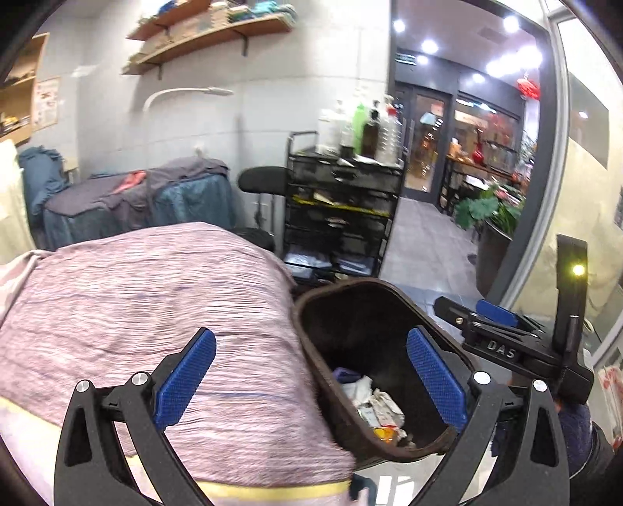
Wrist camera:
- Which is the far one, the pink striped cover at (x=148, y=295) or the surface at (x=265, y=134)?
- the surface at (x=265, y=134)
- What distance separates the surface at (x=263, y=176) from the camera (cm)?
- around 100.8 centimetres
- please estimate depth for the surface at (x=440, y=202)
Give it in cm.
- around 357.0 centimetres
- From the camera's point of view, is the surface at (x=250, y=420) or the surface at (x=465, y=173) farther away?
- the surface at (x=465, y=173)
- I want to know how far the surface at (x=227, y=238) is from the camera. Give it in cm.
- around 40.3 centimetres
